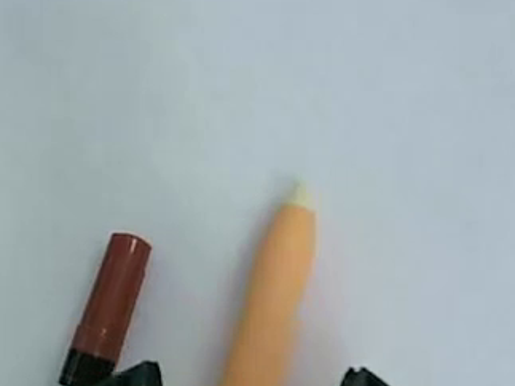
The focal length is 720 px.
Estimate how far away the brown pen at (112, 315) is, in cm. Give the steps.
Actual size: about 1.0 cm
Opposite edges: (85, 306), (130, 321)
Apparent size = sqrt((130 - 85)^2 + (321 - 306)^2) = 47 px
Depth = focal length * actual size / apparent size = 720 * 1.0 / 47 = 15.3 cm
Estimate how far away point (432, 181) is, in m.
0.154
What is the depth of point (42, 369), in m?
0.164
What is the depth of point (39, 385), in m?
0.163
